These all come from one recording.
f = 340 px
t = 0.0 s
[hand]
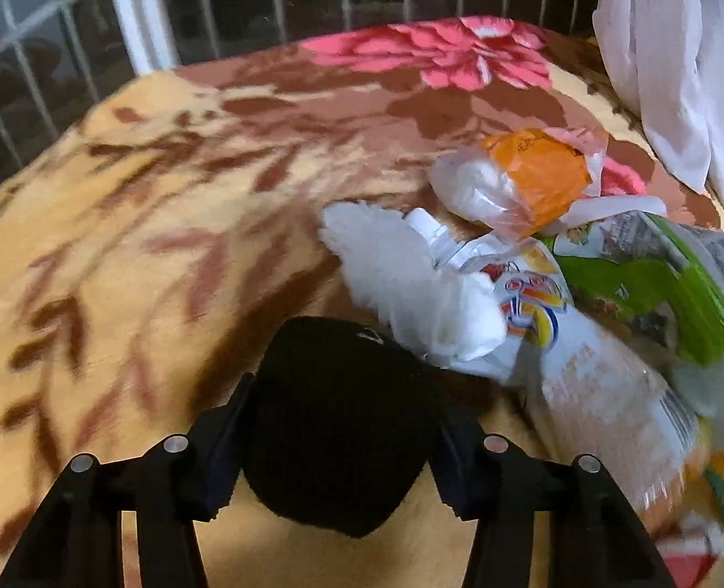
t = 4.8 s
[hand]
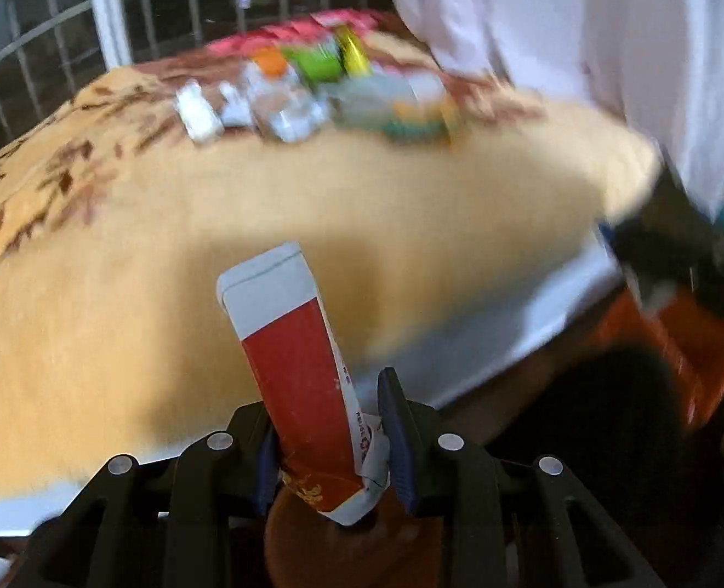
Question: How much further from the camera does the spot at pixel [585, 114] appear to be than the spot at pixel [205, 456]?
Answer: About 34.1cm

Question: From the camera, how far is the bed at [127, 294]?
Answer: About 13.9cm

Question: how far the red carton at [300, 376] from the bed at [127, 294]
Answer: About 11.7cm

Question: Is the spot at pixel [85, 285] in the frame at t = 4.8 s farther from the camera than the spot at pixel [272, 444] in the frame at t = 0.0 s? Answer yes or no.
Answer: Yes

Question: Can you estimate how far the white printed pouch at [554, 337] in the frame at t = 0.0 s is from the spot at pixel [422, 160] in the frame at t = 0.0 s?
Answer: About 15.5cm

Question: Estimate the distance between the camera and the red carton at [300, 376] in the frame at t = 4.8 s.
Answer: About 8.4cm

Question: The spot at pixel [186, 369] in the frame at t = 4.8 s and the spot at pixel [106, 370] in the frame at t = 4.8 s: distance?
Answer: About 4.2cm

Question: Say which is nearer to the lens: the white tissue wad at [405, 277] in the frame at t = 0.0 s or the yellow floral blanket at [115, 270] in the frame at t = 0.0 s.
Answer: The white tissue wad

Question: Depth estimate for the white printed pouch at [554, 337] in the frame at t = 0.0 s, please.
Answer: About 9.5cm

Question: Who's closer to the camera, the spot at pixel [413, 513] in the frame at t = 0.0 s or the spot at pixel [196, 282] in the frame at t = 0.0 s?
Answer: The spot at pixel [413, 513] in the frame at t = 0.0 s

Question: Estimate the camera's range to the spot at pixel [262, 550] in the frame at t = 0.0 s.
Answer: About 9.1cm

